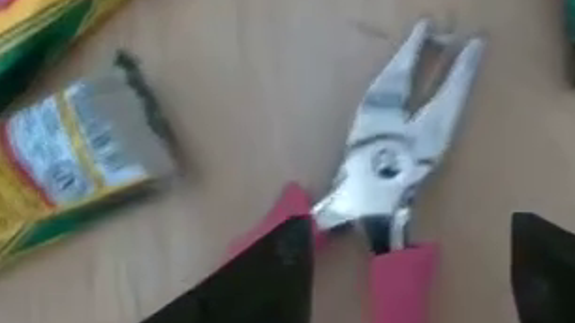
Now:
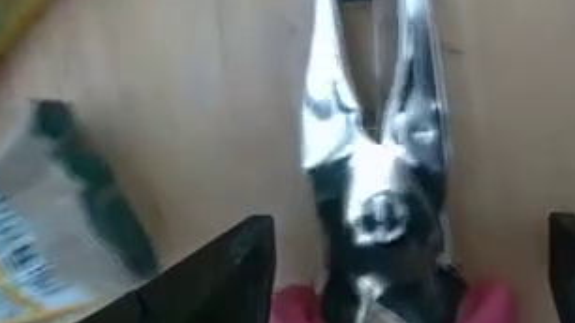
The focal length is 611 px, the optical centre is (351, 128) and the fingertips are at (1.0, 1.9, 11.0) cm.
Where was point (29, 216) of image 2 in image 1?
[110, 114]
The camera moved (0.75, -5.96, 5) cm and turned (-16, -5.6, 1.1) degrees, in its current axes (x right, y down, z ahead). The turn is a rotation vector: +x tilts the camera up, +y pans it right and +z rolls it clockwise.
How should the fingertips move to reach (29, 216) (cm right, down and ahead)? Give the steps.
Same point in image 1: (110, 114)
Lens distortion: small
Without the rotation = (110, 114) rotated by (16, 5.6, -1.1) degrees = (166, -55)
Disparity in y = -55 - 216 = -271 px
Pixels from centre = -55 - 128 = -183 px
Depth = (focal length * move down - pixels from centre * move ahead) / disparity = (611 * (-5.96) - (-183) * 5) / (-271) = (-3641.56 - (-915)) / (-271) = -2726.56 / (-271) = 10.1 cm
Right of the camera = (x - centre x) * depth / focal length = (29 - 351) * 10.1 / 611 = -5.3 cm
Down from the camera = (y - centre y) * depth / focal length = (216 - 128) * 10.1 / 611 = 1.5 cm
Offset = (right, down, depth) - fingertips = (-5.3, 1.5, 10.1) - (1.0, 1.9, 11.0) = (-6.3, -0.4, -0.9) cm
Between the fingers? no
